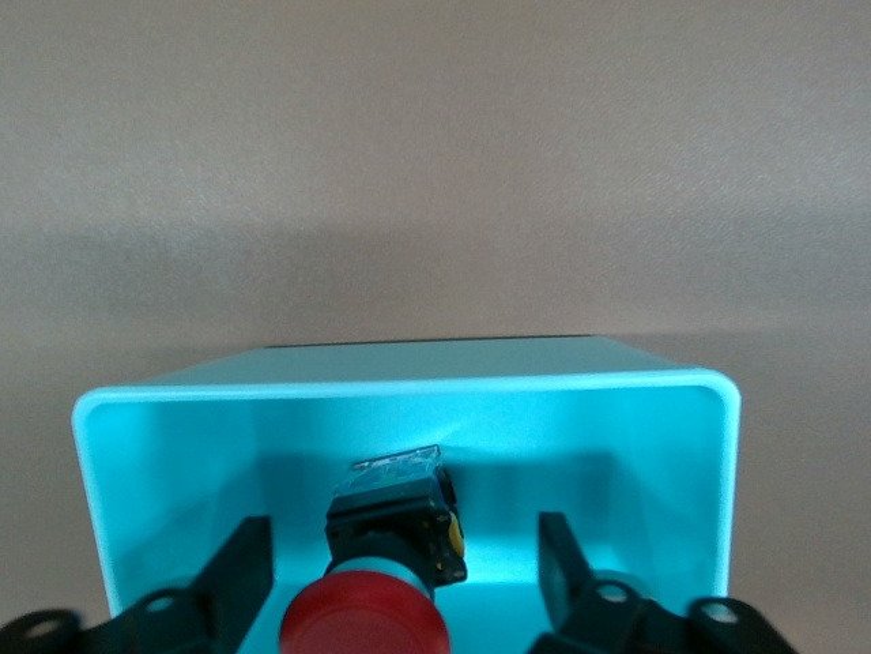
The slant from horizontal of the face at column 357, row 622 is 15°.
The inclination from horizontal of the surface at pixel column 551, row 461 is 2°.
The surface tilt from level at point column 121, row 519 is 86°.
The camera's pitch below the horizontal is 79°.
